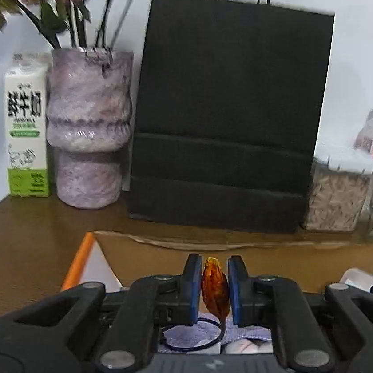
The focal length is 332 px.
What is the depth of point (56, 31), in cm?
38.8
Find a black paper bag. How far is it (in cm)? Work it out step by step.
Pixel: (232, 115)
Edges: (136, 101), (318, 127)
Size in pixels = sqrt((318 - 136)^2 + (127 - 101)^2) = 184 px
Real size: about 25.1 cm
Distance = focal length * real size / size in pixels = 332 * 25.1 / 184 = 45.3 cm
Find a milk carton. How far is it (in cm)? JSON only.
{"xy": [26, 132], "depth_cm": 45.5}
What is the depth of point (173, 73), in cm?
42.2
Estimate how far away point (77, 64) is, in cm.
39.7
